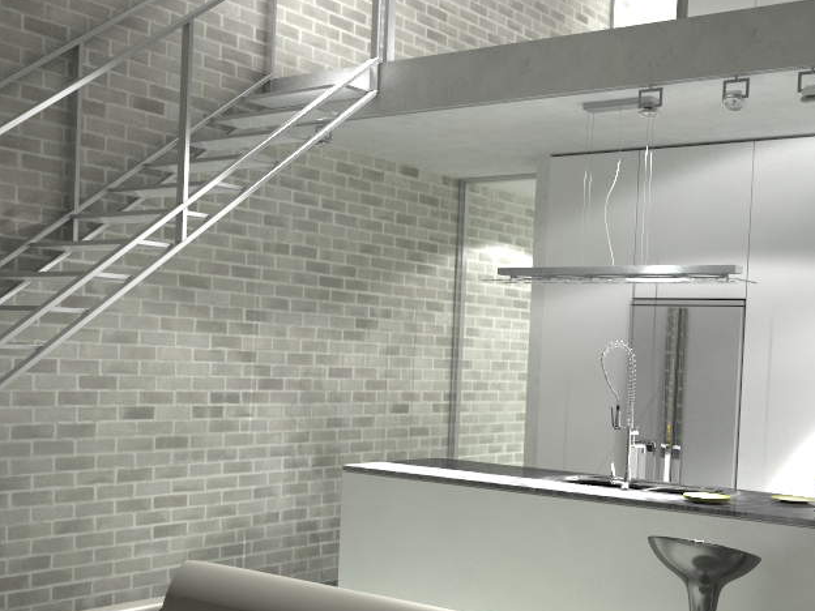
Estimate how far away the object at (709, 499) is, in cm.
536.6
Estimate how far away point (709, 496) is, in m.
5.357
